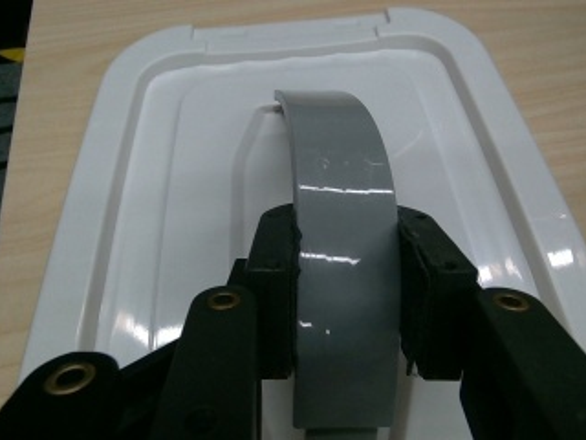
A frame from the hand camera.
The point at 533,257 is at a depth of 15 cm.
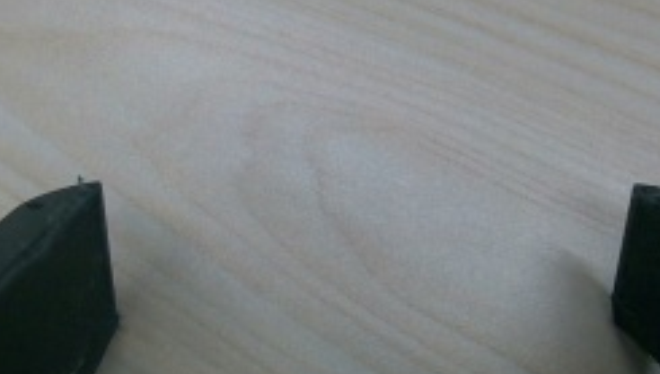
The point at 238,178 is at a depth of 11 cm.
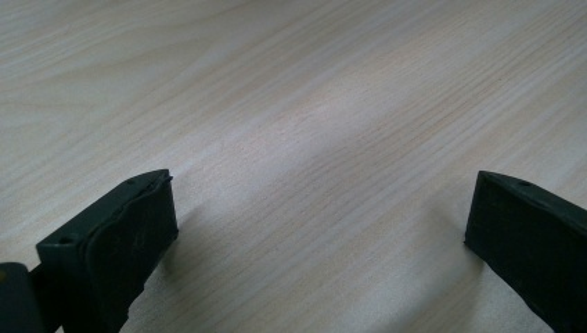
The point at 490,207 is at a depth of 8 cm.
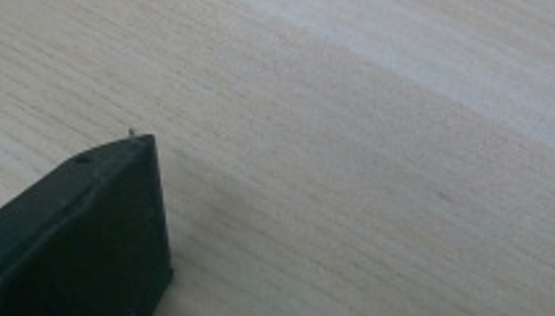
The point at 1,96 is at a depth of 12 cm.
